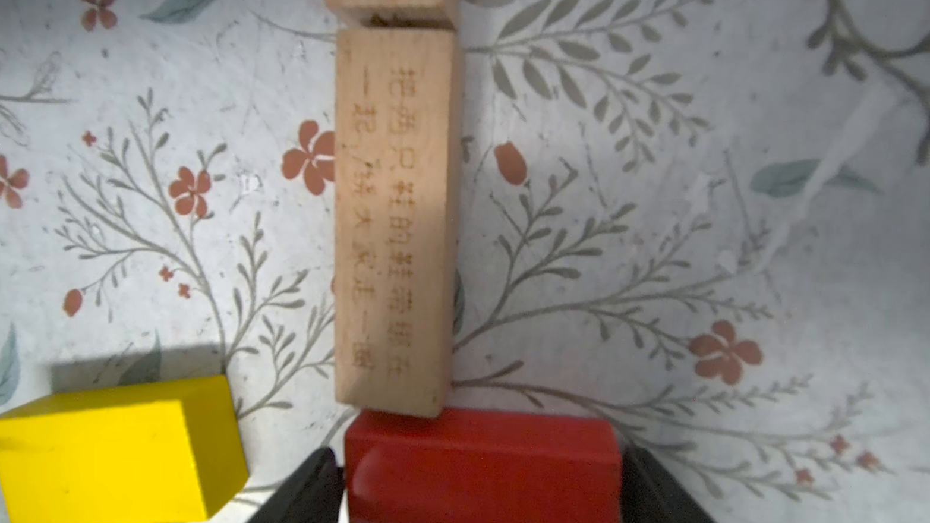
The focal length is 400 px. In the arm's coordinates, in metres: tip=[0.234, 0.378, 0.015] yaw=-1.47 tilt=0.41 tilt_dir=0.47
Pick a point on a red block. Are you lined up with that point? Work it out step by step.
Red block: pixel (488, 492)
Going straight down, the gripper lands at: (487, 469)
Error right in the picture ≈ 0.002 m
Error up in the picture ≈ 0.003 m
Picture right, in the arm's axes = (cos(yaw), sin(yaw)) = (cos(-1.47), sin(-1.47)) = (0.101, -0.995)
Picture up, in the arm's axes = (-sin(yaw), cos(yaw)) = (0.995, 0.101)
Move = error right × picture right + error up × picture up = 0.002 × (0.101, -0.995) + 0.003 × (0.995, 0.101) = (0.003, -0.002) m
New position = tip + move = (0.234, 0.378) + (0.003, -0.002) = (0.237, 0.376) m
Length of the move = √(0.003² + (-0.002)²) = 0.004 m
Lined up (within 0.02 m)? 0.004 < 0.02, so yes
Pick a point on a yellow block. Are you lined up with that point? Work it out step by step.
Yellow block: pixel (119, 454)
Going straight down, the gripper lands at: (487, 469)
Error right in the picture ≈ -0.089 m
Error up in the picture ≈ 0.000 m
Picture right, in the arm's axes = (cos(yaw), sin(yaw)) = (cos(-1.47), sin(-1.47)) = (0.101, -0.995)
Picture up, in the arm's axes = (-sin(yaw), cos(yaw)) = (0.995, 0.101)
Move = error right × picture right + error up × picture up = -0.089 × (0.101, -0.995) + 0.000 × (0.995, 0.101) = (-0.009, 0.089) m
New position = tip + move = (0.234, 0.378) + (-0.009, 0.089) = (0.225, 0.467) m
Length of the move = √((-0.009)² + 0.089²) = 0.089 m
Lined up (within 0.02 m)? 0.089 ≥ 0.02, so no
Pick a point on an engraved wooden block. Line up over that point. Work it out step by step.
Engraved wooden block: pixel (397, 68)
Going straight down, the gripper lands at: (487, 469)
Error right in the picture ≈ -0.017 m
Error up in the picture ≈ 0.084 m
Picture right, in the arm's axes = (cos(yaw), sin(yaw)) = (cos(-1.47), sin(-1.47)) = (0.101, -0.995)
Picture up, in the arm's axes = (-sin(yaw), cos(yaw)) = (0.995, 0.101)
Move = error right × picture right + error up × picture up = -0.017 × (0.101, -0.995) + 0.084 × (0.995, 0.101) = (0.082, 0.025) m
New position = tip + move = (0.234, 0.378) + (0.082, 0.025) = (0.316, 0.403) m
Length of the move = √(0.082² + 0.025²) = 0.086 m
Lined up already (within 0.02 m)? 0.086 ≥ 0.02, so no
